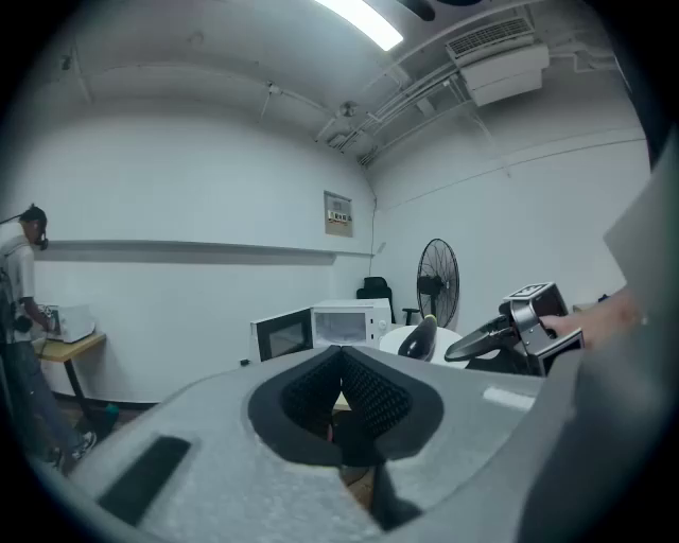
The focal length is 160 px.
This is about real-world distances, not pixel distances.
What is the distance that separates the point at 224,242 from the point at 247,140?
1126mm

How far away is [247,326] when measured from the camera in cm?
134.8

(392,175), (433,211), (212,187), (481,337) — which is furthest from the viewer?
(392,175)

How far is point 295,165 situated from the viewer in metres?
1.607

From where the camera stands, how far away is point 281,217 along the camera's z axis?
1486mm

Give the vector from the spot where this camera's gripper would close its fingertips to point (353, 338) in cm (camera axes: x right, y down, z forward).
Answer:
(7.8, 35.0, 77.2)

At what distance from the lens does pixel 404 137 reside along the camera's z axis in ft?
6.056

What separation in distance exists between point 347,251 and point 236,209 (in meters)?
1.304

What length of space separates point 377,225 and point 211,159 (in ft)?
7.105

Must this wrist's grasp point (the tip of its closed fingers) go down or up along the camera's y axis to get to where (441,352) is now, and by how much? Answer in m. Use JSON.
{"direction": "down", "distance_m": 0.091}

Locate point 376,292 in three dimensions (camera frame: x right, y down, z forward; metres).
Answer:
(0.486, 0.300, 2.058)

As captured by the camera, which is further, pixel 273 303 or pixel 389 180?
pixel 389 180

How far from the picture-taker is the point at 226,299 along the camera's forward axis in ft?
4.112

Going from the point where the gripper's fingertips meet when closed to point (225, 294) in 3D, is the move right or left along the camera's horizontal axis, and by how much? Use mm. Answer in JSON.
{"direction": "left", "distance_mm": 1022}

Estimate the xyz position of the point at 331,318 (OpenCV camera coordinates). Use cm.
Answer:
(-5.3, 35.0, 110.4)

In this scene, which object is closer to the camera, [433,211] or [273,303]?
[273,303]

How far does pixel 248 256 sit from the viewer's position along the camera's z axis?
1403 millimetres

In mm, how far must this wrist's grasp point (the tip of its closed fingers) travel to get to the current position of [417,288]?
1430

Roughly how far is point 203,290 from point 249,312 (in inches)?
18.34

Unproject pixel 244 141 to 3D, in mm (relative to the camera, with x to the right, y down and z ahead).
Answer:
(-972, -1320, 1246)

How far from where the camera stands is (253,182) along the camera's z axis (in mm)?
1319

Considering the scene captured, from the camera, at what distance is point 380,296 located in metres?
2.066

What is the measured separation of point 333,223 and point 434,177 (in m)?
1.403

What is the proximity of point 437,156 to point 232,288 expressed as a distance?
273.8cm

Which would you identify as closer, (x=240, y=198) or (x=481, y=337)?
(x=481, y=337)

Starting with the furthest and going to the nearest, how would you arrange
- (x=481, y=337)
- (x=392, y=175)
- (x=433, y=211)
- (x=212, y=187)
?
(x=392, y=175) → (x=433, y=211) → (x=212, y=187) → (x=481, y=337)

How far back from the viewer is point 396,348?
0.894ft
